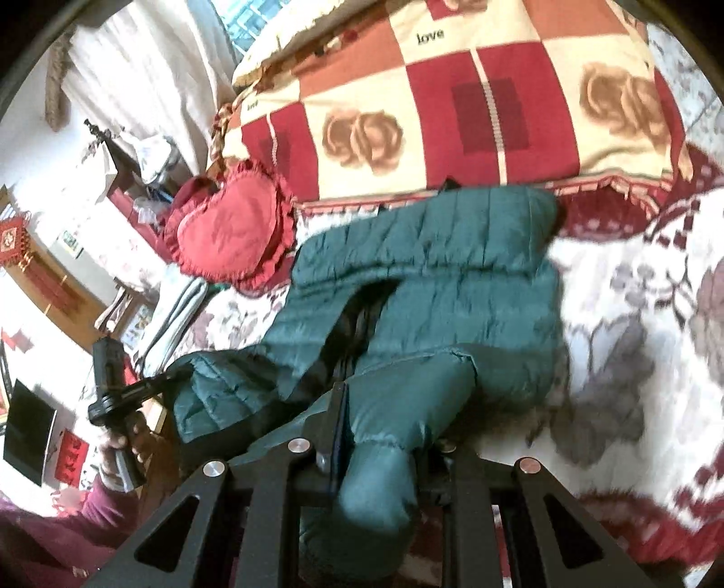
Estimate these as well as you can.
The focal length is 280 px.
the spot at 457,111 rearward offset from the spot at 489,323 (centimeters): 12.3
depth to the jacket at 452,280 (centimeters): 31.4
depth of the spot at 258,480 (centimeters): 6.2
